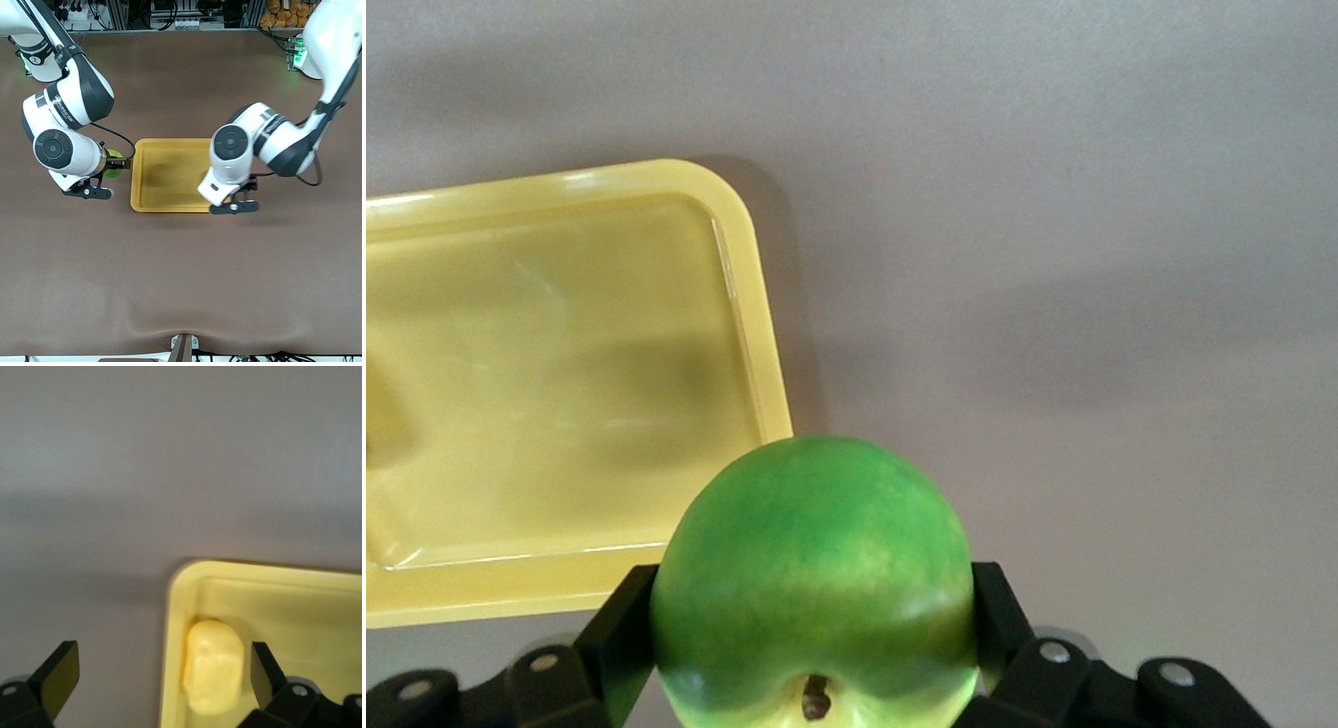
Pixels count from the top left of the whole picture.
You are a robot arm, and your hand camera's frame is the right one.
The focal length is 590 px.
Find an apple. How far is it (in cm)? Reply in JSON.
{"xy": [815, 576], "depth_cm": 11.6}
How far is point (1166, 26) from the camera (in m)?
0.261
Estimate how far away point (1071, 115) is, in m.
0.277
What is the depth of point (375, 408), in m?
0.343
